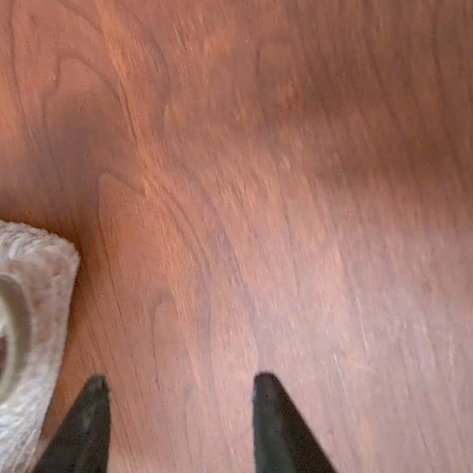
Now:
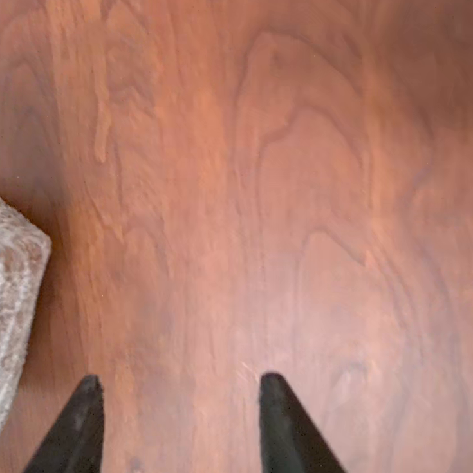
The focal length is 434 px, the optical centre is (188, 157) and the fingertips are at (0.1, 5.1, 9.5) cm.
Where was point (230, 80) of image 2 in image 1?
[4, 50]
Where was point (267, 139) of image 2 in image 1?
[45, 96]
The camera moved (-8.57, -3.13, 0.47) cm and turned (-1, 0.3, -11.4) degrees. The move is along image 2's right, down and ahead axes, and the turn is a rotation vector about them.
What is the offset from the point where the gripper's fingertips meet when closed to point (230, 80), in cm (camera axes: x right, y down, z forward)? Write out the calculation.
Same point in image 1: (4, 50)
Lens distortion: small
Corrected for the turn = (4, 50) rotated by (1, -0.3, 11.4) degrees = (26, 7)
Disparity in x = 26 - 230 = -204 px
Pixels from centre = 26 - 188 = -162 px
Depth = (focal length * move right - pixels from centre * move ahead) / disparity = (434 * (-8.57) - (-162) * 0.47) / (-204) = (-3719.38 - (-76.14)) / (-204) = -3643.24 / (-204) = 17.9 cm
Right of the camera ~ 1.7 cm
Down from the camera ~ -3.0 cm
From the fingertips = (right, down, depth) - fingertips = (1.7, -3.0, 17.9) - (0.1, 5.1, 9.5) = (1.6, -8.1, 8.4) cm
Between the fingers? no
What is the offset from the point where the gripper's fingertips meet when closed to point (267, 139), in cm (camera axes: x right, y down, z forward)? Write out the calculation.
Same point in image 1: (45, 96)
Lens distortion: small
Corrected for the turn = (45, 96) rotated by (1, -0.3, 11.4) degrees = (58, 61)
Disparity in x = 58 - 267 = -209 px
Pixels from centre = 58 - 188 = -130 px
Depth = (focal length * move right - pixels from centre * move ahead) / disparity = (434 * (-8.57) - (-130) * 0.47) / (-209) = (-3719.38 - (-61.1)) / (-209) = -3658.28 / (-209) = 17.5 cm
Right of the camera = (x - centre x) * depth / focal length = (267 - 188) * 17.5 / 434 = 3.2 cm
Down from the camera = (y - centre y) * depth / focal length = (139 - 157) * 17.5 / 434 = -0.7 cm
From the fingertips = (right, down, depth) - fingertips = (3.2, -0.7, 17.5) - (0.1, 5.1, 9.5) = (3.1, -5.8, 8.0) cm
Between the fingers? no
